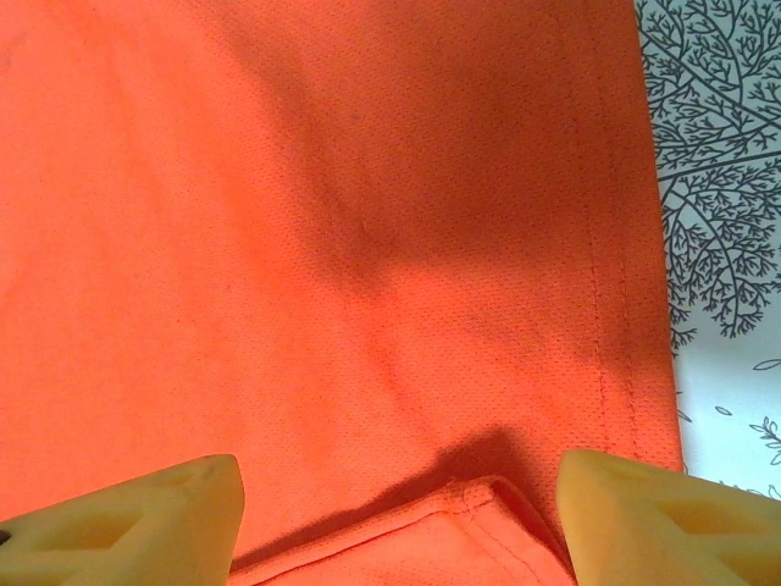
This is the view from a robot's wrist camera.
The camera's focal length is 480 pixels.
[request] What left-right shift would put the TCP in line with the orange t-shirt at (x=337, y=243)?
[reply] Left 0.7 inches.
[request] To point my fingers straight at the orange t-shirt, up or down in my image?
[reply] Up.
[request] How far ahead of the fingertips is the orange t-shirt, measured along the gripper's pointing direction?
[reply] 2.7 inches.
